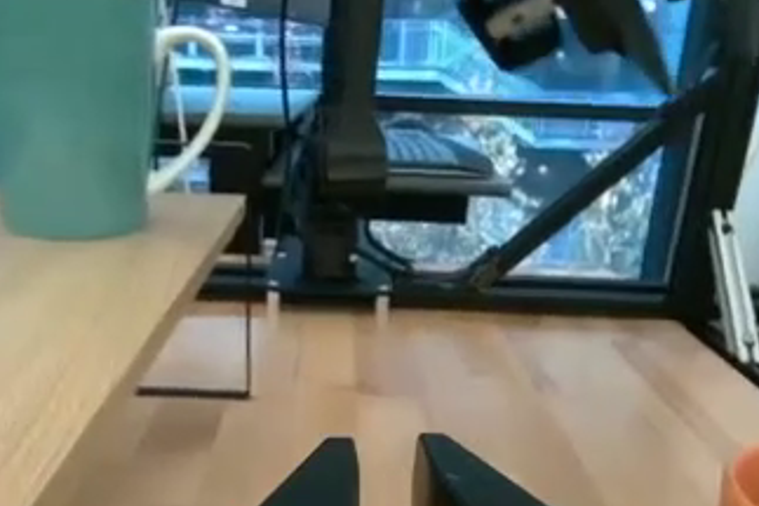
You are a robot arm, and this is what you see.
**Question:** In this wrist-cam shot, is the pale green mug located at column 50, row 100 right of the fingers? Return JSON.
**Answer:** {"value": false}

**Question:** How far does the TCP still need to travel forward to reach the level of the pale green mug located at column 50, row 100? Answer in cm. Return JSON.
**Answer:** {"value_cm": 27.6}

